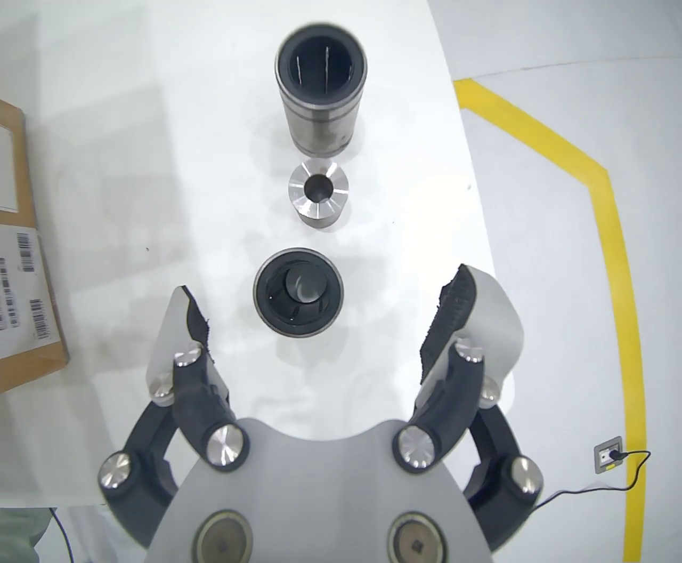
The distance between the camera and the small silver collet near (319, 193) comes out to 158 millimetres.
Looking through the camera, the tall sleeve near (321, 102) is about 134 millimetres away.
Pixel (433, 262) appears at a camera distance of 208 millimetres.
